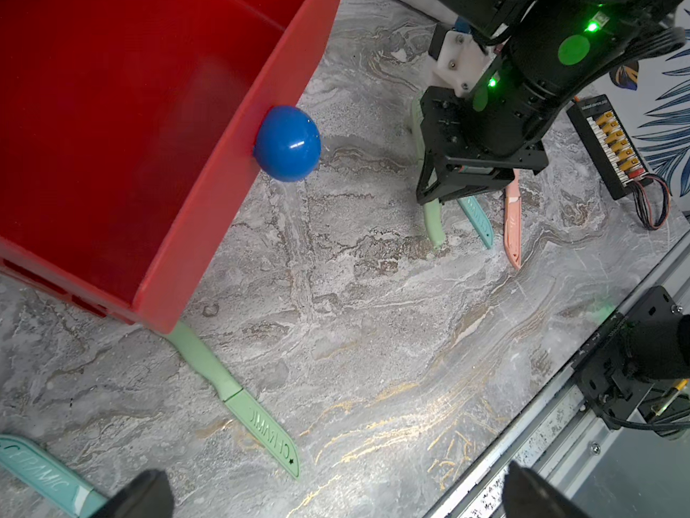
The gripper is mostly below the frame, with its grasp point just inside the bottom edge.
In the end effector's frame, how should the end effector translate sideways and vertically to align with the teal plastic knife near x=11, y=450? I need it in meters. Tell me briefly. You'd move 0.229 m left and 0.120 m down.
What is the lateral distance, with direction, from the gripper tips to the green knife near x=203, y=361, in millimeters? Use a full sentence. The sideways correction needed to align the end effector with the green knife near x=203, y=361 is 113 mm left.
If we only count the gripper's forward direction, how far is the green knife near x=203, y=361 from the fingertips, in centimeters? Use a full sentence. Along where the gripper points, the separation between its tips and the green knife near x=203, y=361 is 17.7 cm.
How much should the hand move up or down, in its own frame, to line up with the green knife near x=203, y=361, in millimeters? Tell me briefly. Go 97 mm down.
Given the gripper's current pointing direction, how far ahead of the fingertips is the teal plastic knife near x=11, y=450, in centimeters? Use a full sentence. Counting only the direction the gripper points, the teal plastic knife near x=11, y=450 is ahead of the jaw tips by 11.3 cm.
